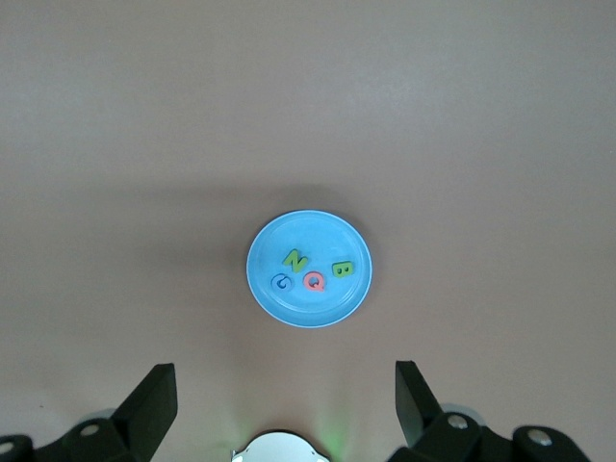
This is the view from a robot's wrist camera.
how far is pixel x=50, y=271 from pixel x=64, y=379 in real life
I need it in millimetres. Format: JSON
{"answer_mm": 215}

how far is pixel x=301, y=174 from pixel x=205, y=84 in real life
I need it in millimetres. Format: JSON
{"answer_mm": 192}

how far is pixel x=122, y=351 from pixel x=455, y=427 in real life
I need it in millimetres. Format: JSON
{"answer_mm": 700}

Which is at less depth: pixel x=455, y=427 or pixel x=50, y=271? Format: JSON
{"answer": "pixel x=455, y=427"}

